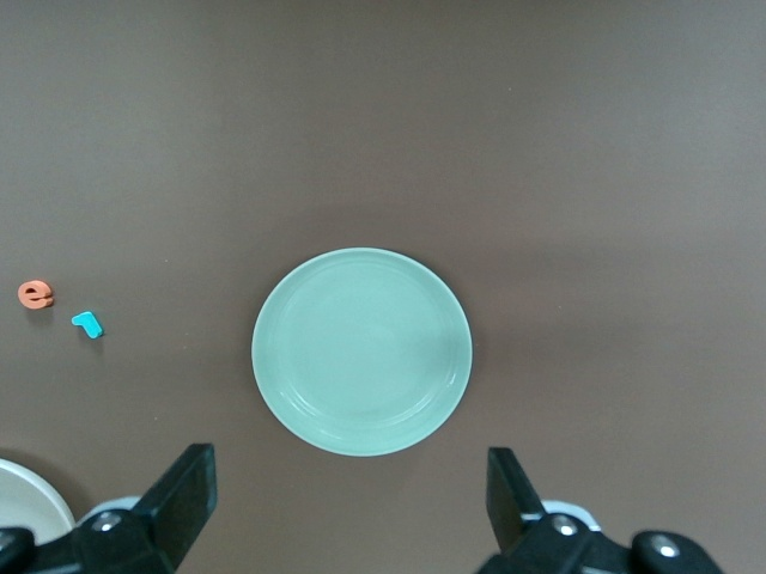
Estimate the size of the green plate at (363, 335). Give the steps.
Real size ≈ 19.9 cm
Edge pixels: (264, 303), (458, 400)
Apparent size = √((458 - 264)² + (400 - 303)²) = 217 px
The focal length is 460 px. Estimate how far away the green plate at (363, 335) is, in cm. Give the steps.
Depth = focal length · real size / apparent size = 460 · 19.9 / 217 = 42.2 cm
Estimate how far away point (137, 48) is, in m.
0.39
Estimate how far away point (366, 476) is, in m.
0.47
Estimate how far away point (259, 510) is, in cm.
48.2
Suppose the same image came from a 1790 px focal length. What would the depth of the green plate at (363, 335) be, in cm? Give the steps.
Depth = focal length · real size / apparent size = 1790 · 19.9 / 217 = 164.2 cm
